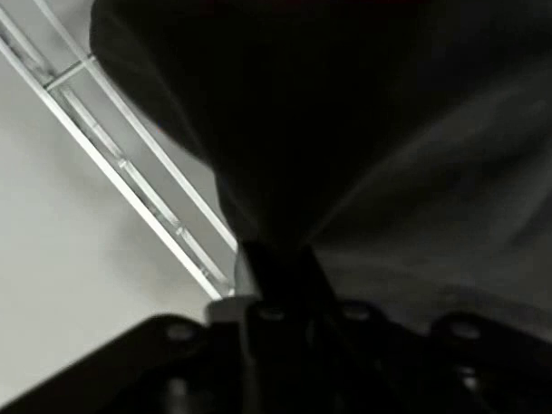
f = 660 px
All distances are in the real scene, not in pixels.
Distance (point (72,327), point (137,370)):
63.4 cm.
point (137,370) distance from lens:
10.5 cm.
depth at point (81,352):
69.4 cm.
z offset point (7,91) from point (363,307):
64.1 cm.
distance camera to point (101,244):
79.5 cm.
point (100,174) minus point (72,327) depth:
14.9 cm.
